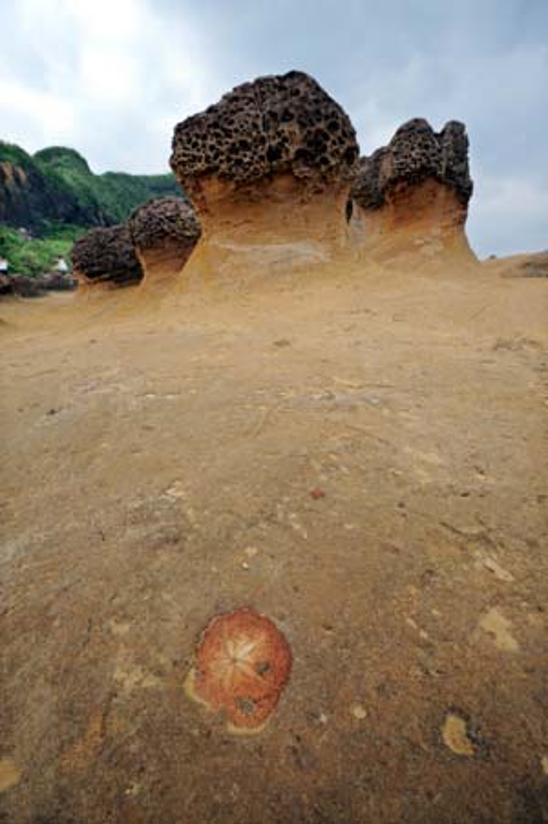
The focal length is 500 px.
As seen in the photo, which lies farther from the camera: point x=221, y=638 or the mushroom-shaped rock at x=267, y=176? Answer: mushroom-shaped rock at x=267, y=176
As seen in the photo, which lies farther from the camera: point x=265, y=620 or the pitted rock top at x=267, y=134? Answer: pitted rock top at x=267, y=134
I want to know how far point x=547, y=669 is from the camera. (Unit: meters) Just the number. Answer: 1.39
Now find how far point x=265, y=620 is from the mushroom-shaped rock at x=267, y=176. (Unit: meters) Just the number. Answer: 4.31
